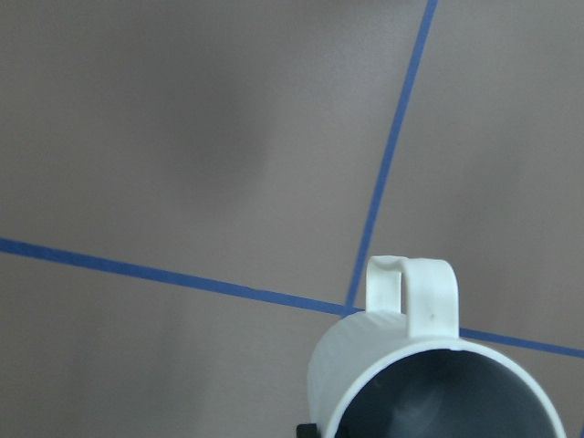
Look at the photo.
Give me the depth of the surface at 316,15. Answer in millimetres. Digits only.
353
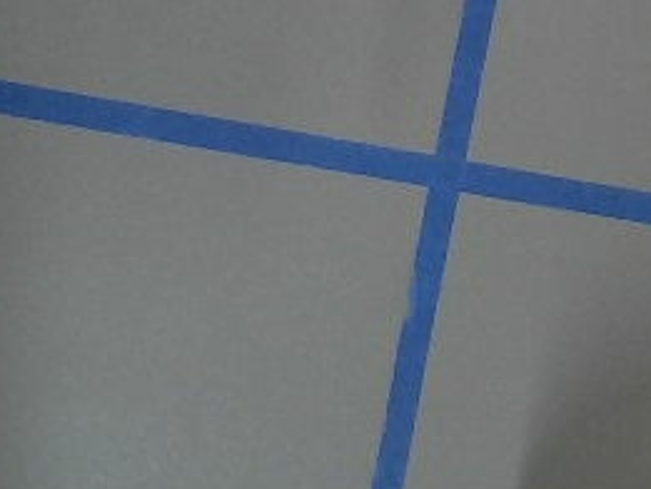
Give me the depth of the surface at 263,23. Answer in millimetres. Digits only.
347
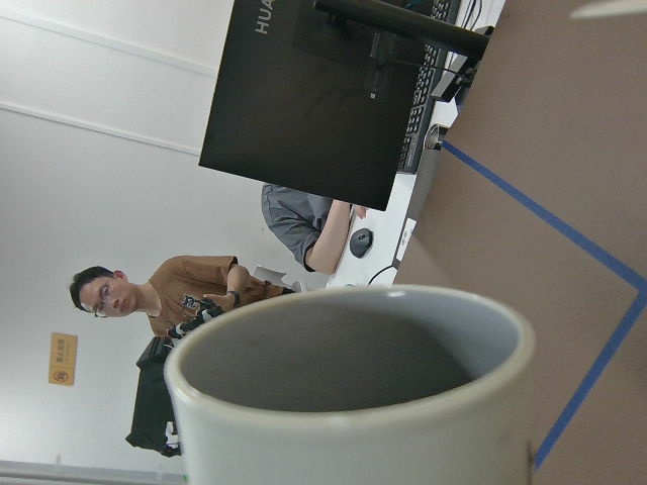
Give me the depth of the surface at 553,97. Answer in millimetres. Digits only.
484
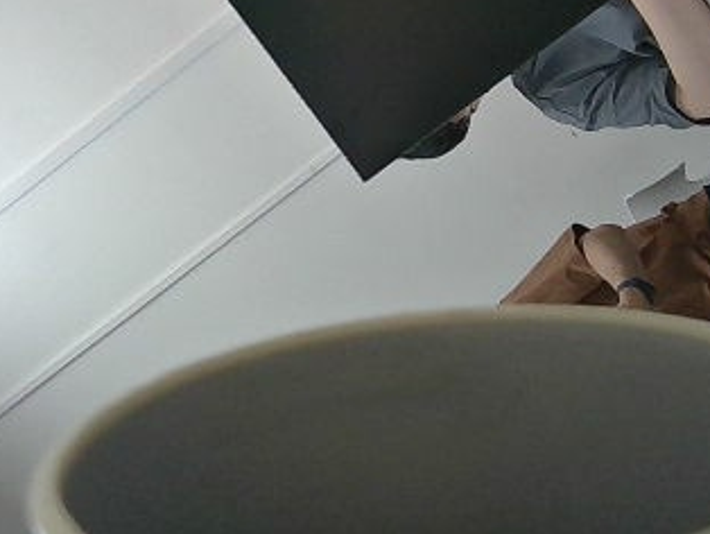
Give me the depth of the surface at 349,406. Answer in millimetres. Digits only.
151
